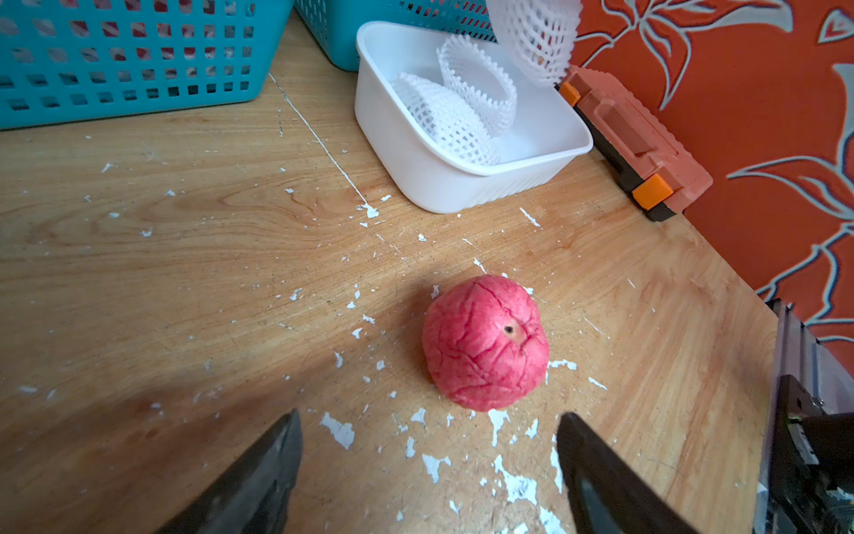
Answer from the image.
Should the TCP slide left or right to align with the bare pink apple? right
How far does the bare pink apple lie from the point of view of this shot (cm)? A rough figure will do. roughly 15 cm
